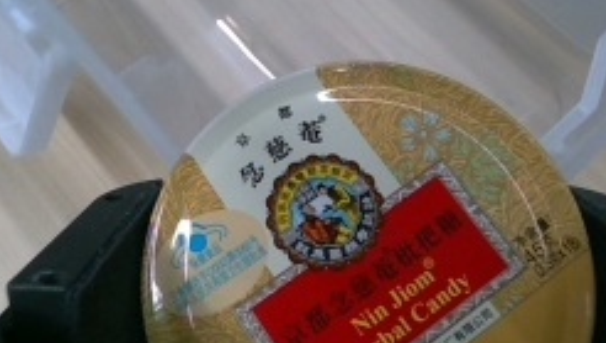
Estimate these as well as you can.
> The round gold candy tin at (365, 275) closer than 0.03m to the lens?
No.
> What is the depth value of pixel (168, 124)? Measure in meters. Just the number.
0.252
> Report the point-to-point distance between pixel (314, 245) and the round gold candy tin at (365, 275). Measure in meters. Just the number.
0.008
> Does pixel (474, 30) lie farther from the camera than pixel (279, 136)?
Yes.
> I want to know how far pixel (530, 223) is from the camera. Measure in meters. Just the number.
0.072
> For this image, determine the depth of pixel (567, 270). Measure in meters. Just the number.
0.071
